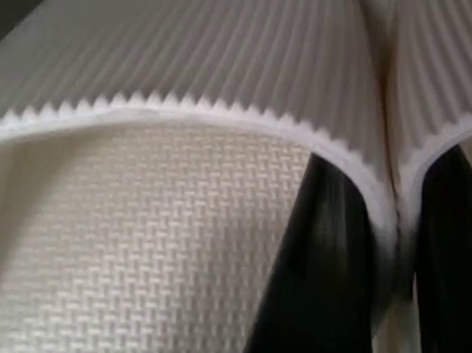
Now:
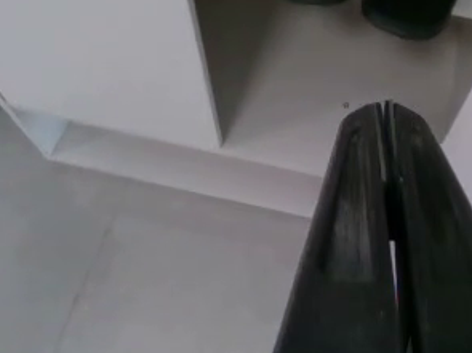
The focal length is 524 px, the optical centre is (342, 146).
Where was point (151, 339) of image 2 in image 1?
out of view
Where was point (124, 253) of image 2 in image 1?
out of view
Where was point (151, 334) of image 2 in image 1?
out of view
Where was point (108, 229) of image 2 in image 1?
out of view
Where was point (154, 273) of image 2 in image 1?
out of view
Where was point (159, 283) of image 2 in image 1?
out of view
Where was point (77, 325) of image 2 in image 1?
out of view
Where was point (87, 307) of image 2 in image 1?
out of view
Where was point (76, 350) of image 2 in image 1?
out of view
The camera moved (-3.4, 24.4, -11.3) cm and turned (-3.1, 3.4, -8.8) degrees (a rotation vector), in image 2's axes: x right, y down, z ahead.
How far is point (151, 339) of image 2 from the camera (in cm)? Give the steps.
In image 1: out of view, so can't triangulate
Depth ≈ 66.5 cm
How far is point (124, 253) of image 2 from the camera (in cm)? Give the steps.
In image 1: out of view, so can't triangulate
Depth ≈ 71.2 cm
